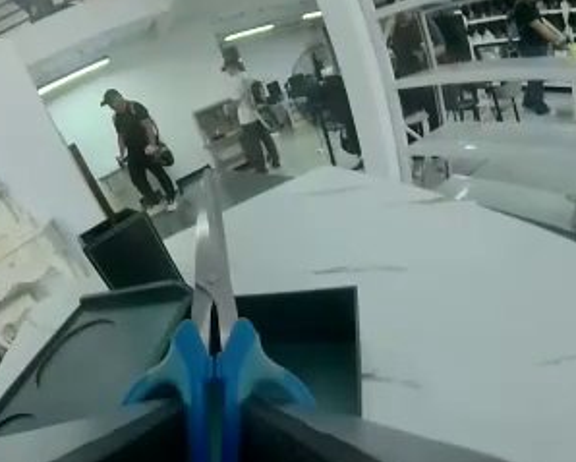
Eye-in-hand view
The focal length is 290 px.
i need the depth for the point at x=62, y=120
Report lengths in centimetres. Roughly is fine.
approx. 343 centimetres
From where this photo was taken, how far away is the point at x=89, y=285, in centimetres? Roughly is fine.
approx. 48 centimetres
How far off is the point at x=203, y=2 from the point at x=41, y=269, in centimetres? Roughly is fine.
approx. 444 centimetres
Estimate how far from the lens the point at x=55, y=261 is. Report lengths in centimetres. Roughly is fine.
approx. 138 centimetres
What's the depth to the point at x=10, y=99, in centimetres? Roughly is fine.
approx. 132 centimetres
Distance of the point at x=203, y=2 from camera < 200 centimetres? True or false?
false
